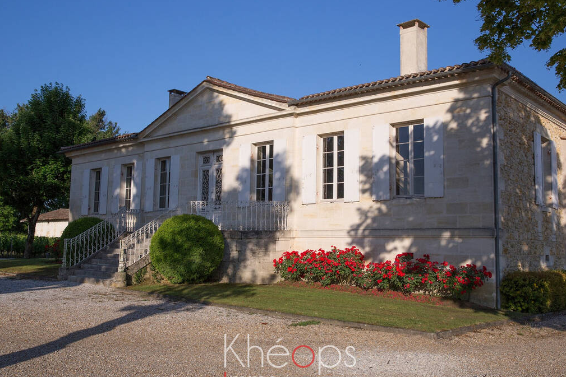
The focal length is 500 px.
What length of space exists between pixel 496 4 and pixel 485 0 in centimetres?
17

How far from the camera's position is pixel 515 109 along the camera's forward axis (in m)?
11.8

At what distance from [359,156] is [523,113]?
13.5 ft

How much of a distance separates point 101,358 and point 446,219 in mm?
7875

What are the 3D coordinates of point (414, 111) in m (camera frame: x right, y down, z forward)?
(3.10, -1.81, 11.80)

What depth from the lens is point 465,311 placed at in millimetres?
9424

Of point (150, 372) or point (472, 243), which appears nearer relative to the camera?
point (150, 372)

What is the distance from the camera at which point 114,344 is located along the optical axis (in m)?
6.29

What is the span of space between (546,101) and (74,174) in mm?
17316

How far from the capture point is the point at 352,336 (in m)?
6.97

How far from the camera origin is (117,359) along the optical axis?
5.48 meters

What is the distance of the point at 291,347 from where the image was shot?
622cm

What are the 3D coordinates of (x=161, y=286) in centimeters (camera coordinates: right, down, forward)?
(-282, 228, 1182)

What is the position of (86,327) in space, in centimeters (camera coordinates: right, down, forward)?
(-282, 199, 731)

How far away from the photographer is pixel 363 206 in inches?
488

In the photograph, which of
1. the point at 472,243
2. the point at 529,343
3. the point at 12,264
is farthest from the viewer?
the point at 12,264

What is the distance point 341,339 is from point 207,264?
5.99 metres

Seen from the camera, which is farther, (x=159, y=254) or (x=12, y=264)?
(x=12, y=264)

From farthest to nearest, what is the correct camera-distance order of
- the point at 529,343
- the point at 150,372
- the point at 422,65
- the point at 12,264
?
the point at 12,264
the point at 422,65
the point at 529,343
the point at 150,372

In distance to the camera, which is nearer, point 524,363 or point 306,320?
point 524,363

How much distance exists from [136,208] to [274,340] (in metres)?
12.5

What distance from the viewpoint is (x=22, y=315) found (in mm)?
8174

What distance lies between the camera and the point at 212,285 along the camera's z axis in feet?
39.8
